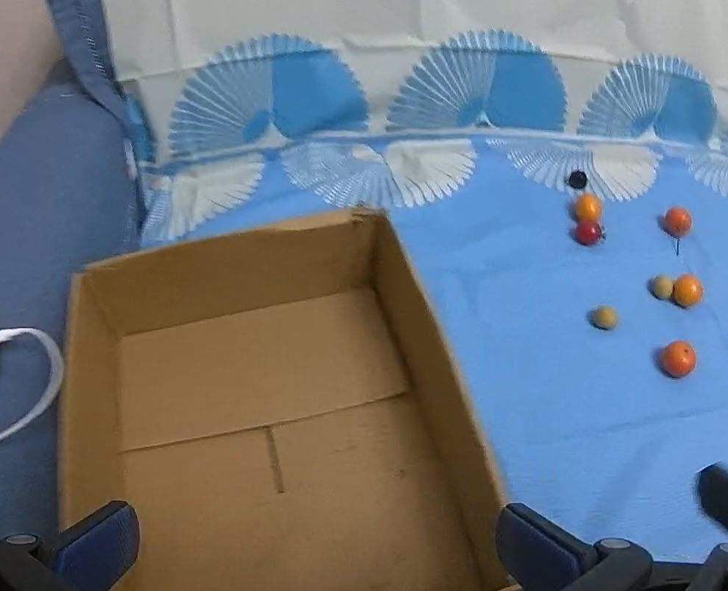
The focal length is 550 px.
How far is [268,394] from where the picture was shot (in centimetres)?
47.4

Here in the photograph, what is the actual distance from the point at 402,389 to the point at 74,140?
0.474 m

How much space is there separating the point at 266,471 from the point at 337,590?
116mm

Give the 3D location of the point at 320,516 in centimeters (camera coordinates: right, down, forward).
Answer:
(-3.3, 17.1, 40.0)

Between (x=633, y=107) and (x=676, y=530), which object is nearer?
(x=676, y=530)

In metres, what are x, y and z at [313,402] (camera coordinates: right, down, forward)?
(-0.044, 0.093, 0.468)

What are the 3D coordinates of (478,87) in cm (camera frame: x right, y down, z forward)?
(16.1, -29.4, 71.9)

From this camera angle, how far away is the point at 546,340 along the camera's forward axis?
0.546 metres

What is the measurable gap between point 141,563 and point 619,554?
392mm

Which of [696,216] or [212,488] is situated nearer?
[212,488]

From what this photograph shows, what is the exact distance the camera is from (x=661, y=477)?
437 mm

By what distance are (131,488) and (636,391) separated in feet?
1.599

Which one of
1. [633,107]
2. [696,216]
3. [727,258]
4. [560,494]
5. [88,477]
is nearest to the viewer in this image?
[88,477]

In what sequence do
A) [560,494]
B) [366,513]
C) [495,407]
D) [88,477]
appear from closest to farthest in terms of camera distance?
[88,477], [366,513], [560,494], [495,407]

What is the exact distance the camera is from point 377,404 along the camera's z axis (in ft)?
1.536

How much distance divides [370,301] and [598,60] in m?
0.525

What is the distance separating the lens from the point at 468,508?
0.389 m

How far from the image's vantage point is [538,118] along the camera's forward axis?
2.494 feet

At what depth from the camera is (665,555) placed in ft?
1.272

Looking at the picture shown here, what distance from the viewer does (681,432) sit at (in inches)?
18.44

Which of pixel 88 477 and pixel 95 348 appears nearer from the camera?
pixel 88 477

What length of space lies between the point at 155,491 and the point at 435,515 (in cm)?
23.0

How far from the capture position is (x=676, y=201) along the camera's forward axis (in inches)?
27.47
